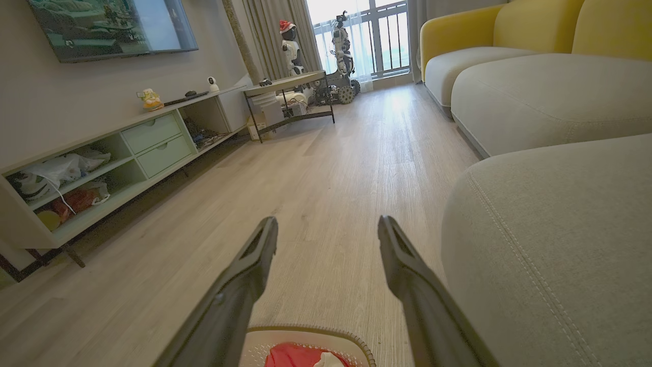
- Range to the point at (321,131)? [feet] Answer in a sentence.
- It's roughly 7.4 feet from the lens.
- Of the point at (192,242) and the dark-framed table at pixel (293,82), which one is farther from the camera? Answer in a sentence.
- The dark-framed table at pixel (293,82) is further.
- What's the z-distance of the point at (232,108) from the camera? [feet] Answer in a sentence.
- The camera is 7.3 feet from the point at (232,108).
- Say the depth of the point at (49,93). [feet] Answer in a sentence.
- It's 4.5 feet away.
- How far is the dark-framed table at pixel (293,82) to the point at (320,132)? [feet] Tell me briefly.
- Somewhere around 1.6 feet.
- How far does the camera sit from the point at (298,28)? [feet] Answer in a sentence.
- I'd say 10.7 feet.
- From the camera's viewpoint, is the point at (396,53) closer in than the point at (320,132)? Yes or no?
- No
